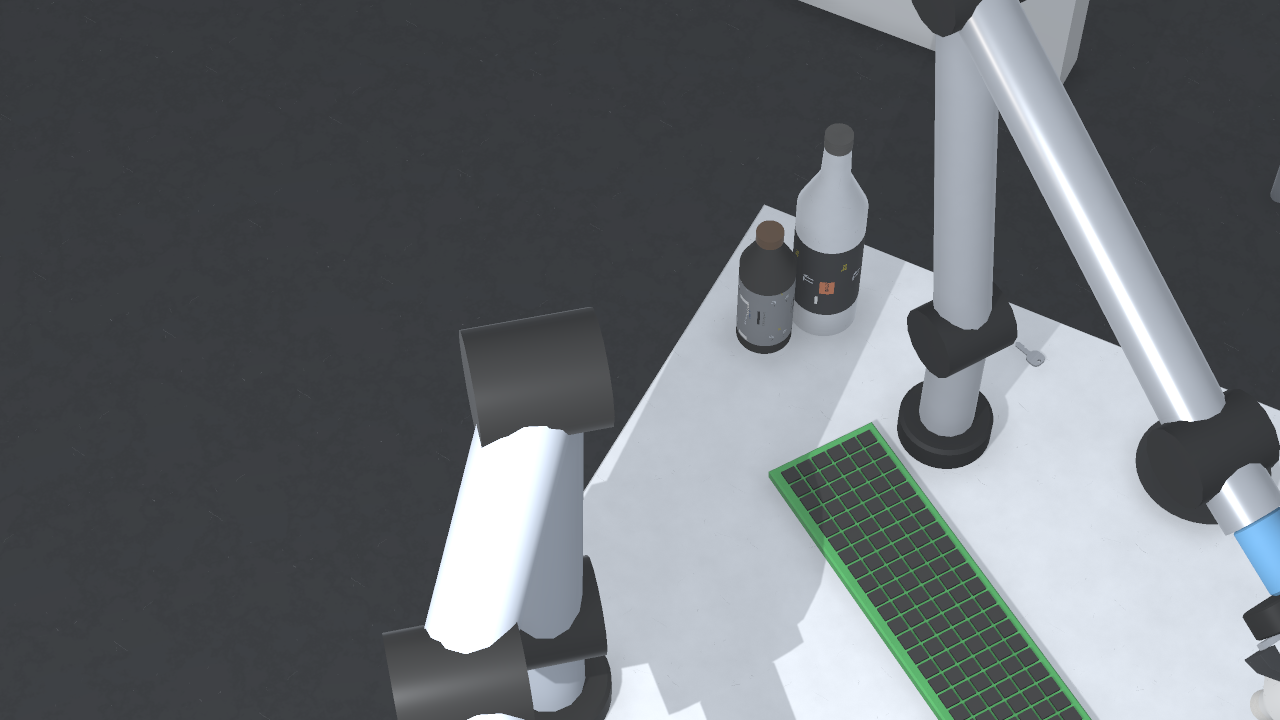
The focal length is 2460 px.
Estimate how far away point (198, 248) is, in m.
3.786
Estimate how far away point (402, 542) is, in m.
3.483
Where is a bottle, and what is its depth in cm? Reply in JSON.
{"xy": [830, 240], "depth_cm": 260.4}
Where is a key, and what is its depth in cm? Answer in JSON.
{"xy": [1031, 355], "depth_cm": 272.6}
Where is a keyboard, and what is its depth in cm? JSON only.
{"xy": [920, 585], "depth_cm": 254.5}
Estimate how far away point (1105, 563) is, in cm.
257.6
